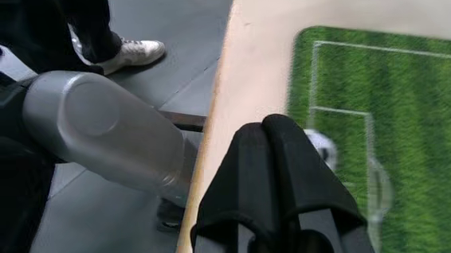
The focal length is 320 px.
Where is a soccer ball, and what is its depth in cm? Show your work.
Pixel: (324, 145)
Endpoints: (314, 129), (336, 163)
Span in the image = sqrt((336 - 314)^2 + (163 - 129)^2) = 40 px
Real span ≈ 1.9 cm
Depth = focal length * real span / span in the image = 320 * 1.9 / 40 = 15.2 cm
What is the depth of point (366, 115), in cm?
15.9
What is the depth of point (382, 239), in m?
0.128
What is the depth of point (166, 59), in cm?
103.9
